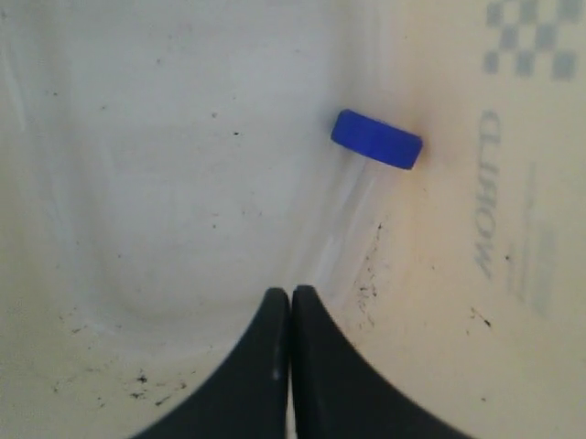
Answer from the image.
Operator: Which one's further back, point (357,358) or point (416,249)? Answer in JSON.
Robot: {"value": "point (416,249)"}
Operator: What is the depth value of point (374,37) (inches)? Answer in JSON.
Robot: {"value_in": 6.9}
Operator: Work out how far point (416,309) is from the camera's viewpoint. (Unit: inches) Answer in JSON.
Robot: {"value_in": 7.5}
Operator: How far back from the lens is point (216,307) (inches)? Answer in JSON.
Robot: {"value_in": 7.9}
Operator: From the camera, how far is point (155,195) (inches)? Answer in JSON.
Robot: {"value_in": 7.1}
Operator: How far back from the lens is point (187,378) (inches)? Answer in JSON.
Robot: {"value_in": 7.8}
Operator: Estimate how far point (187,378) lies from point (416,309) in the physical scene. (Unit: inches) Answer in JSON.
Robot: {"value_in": 4.0}
